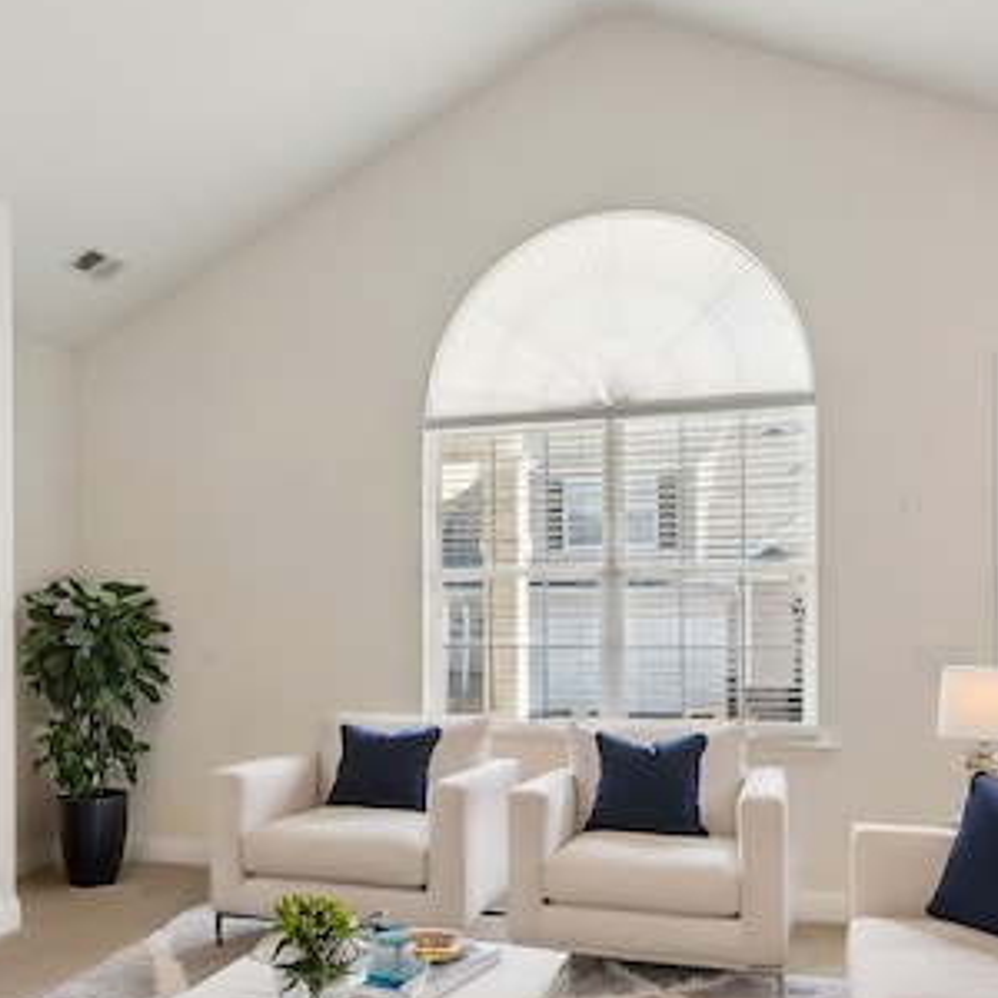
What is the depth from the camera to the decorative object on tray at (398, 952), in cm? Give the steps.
Opposite edges: (394, 922), (394, 990)
Physical size parallel to the image plane ≈ 15.2 cm
Size in the image = 990 - 922 = 68 px
Focal length ≈ 1110 px
Distance = focal length · physical size / size in the image = 1110 · 15.2 / 68 = 248.1 cm
